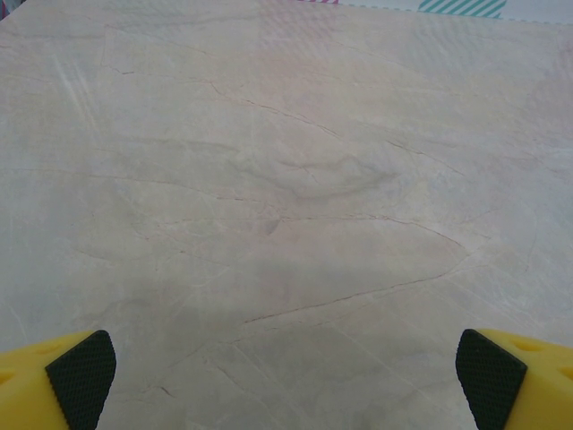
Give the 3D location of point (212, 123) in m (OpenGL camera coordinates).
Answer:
(-0.046, 0.062, -0.234)

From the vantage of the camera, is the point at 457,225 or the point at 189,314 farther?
the point at 457,225

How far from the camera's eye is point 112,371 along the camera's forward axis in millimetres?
94

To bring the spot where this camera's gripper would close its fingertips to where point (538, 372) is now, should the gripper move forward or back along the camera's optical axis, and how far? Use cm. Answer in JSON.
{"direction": "back", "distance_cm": 2.6}

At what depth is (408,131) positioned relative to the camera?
239mm

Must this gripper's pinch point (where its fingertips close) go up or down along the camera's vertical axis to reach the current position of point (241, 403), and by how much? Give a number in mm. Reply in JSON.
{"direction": "down", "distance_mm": 37}

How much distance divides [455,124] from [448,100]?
0.029 meters

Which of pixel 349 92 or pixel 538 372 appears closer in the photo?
pixel 538 372

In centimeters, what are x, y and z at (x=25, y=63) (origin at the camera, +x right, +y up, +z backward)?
(-19.7, 11.8, -26.7)

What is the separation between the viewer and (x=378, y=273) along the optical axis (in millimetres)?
171

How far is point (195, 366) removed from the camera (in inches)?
5.57

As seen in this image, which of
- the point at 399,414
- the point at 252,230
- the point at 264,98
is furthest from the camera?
the point at 264,98

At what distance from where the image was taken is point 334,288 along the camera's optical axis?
16.5 cm

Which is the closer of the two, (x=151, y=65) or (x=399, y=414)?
(x=399, y=414)

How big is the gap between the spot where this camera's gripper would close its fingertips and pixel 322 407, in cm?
5.9

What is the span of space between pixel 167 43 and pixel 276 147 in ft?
0.509

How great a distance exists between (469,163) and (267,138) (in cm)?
13.0

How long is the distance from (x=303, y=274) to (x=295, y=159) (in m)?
0.080

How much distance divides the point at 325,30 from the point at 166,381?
0.313 m

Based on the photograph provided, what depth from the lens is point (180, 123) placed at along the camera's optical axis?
23.3 cm

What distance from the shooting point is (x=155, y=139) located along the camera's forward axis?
0.222m

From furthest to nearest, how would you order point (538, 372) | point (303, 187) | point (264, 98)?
1. point (264, 98)
2. point (303, 187)
3. point (538, 372)

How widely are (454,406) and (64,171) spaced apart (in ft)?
0.747

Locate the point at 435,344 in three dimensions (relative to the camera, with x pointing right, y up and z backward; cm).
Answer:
(6.7, -5.6, -15.1)

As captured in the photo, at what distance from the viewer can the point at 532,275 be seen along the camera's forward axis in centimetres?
17.5

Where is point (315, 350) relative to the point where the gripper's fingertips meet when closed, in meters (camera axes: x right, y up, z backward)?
(0.014, -0.021, -0.055)

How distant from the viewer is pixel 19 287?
0.158 m
